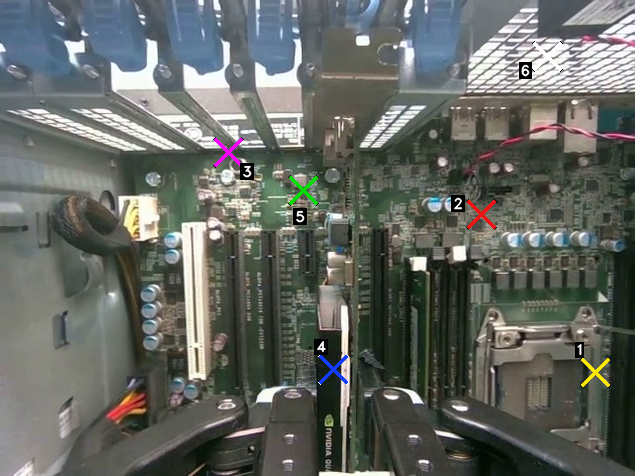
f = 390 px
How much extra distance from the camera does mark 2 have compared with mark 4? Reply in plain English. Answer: The front-to-back separation from mark 4 back to mark 2 is 11.0 cm.
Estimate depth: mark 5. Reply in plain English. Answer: The z-distance from the camera to mark 5 is 22.1 cm.
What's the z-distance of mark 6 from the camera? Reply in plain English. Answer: Mark 6 is at a depth of 13.6 cm.
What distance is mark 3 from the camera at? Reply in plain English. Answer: Along the camera's viewing axis, mark 3 is 21.7 cm out.
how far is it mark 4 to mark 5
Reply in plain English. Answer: The direct distance between mark 4 and mark 5 works out to 12.7 cm.
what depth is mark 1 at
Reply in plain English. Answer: Mark 1 sits 23.1 cm from the camera.
